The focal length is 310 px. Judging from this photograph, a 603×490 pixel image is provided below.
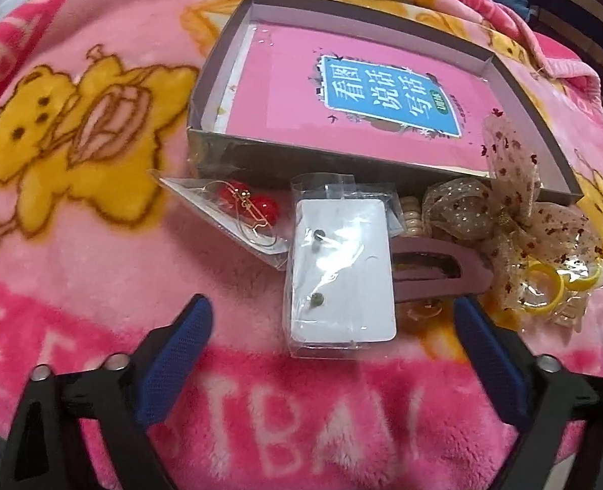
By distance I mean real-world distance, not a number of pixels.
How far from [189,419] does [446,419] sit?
0.426 ft

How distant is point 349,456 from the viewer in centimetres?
12.1

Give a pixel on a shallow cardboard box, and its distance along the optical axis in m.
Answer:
(282,157), 0.149 m

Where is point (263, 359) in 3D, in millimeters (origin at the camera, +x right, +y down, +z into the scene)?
(-18, 53, 136)

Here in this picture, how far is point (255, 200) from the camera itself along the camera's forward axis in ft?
0.494

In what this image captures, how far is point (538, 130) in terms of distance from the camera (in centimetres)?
23.1

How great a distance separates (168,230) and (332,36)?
26.2 centimetres

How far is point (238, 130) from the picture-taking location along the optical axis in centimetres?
19.1

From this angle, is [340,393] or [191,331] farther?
[340,393]

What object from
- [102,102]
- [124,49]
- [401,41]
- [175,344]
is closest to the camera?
[175,344]

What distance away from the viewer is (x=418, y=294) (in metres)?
0.133

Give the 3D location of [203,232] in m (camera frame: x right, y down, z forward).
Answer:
(-0.052, -0.006, 0.158)

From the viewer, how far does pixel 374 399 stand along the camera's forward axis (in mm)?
138

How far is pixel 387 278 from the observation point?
121 millimetres

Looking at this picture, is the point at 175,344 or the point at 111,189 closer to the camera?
the point at 175,344

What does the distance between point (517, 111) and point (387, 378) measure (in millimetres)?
308

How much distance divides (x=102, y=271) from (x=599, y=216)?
17.84 inches

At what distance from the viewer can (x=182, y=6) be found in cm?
26.5
